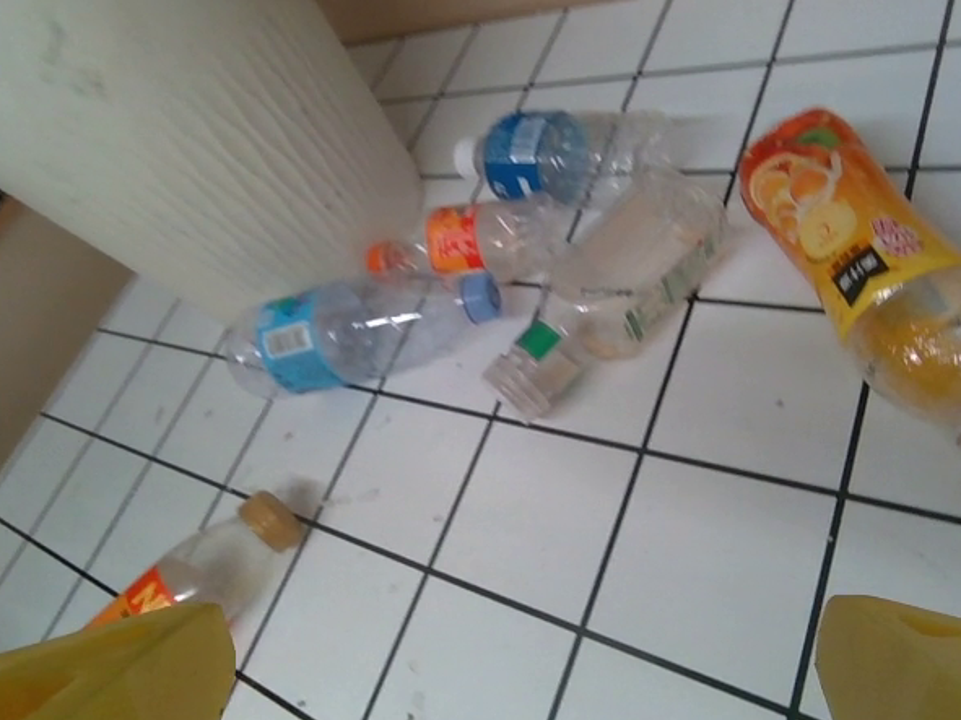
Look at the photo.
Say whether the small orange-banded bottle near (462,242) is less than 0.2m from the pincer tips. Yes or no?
No
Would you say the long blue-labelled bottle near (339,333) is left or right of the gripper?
Hmm, left.
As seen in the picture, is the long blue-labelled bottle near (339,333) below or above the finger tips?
In the picture, the long blue-labelled bottle near (339,333) is above the finger tips.
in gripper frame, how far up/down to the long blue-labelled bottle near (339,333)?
Move the gripper 7.6cm down.
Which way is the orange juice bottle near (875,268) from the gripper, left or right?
My answer: right.
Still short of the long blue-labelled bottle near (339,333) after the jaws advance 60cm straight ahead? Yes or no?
No
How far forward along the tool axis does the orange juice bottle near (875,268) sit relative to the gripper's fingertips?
It's 20.7cm.
